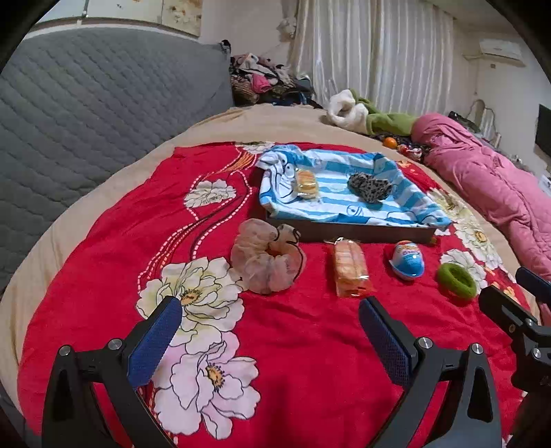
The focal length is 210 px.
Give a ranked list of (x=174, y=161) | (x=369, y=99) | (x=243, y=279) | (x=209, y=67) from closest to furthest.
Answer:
(x=243, y=279)
(x=174, y=161)
(x=209, y=67)
(x=369, y=99)

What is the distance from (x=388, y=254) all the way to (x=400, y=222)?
117 mm

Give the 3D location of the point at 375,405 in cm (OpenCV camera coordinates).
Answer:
(9.0, 14.6, 12.4)

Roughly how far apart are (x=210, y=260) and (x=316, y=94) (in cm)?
257.2

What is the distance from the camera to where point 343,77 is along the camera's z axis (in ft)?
6.206

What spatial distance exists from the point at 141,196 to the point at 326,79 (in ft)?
8.431

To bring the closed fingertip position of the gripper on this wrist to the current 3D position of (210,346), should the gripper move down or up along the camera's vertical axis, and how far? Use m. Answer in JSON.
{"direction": "down", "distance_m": 0.067}

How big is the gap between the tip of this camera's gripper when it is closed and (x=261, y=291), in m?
0.083

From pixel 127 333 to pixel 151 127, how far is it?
77.2cm

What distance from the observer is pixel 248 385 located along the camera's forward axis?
14.8 cm

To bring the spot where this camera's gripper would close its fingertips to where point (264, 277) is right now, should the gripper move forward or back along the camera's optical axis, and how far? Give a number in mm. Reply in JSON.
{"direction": "forward", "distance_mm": 81}

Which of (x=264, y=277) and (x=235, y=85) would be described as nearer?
(x=264, y=277)

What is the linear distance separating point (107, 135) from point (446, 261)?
89.1 centimetres

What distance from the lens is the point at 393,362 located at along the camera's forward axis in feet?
0.217

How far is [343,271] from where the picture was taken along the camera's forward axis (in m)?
0.229

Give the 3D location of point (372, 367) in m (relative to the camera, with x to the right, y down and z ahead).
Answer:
(0.093, 0.122, 0.154)

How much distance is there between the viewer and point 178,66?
2.361ft

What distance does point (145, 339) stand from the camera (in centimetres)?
6.9

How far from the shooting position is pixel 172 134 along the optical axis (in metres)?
0.783

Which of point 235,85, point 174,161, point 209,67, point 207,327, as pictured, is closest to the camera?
point 207,327

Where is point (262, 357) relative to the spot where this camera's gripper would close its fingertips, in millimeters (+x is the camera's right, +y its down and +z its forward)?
(-8, 75, 40)

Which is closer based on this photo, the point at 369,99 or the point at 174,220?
the point at 174,220

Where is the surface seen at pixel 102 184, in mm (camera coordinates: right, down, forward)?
(-468, -141, 434)

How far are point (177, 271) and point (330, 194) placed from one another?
0.312m

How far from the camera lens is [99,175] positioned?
445 mm

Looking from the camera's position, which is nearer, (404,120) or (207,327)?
(207,327)

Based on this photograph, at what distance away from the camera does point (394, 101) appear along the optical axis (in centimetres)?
198.6
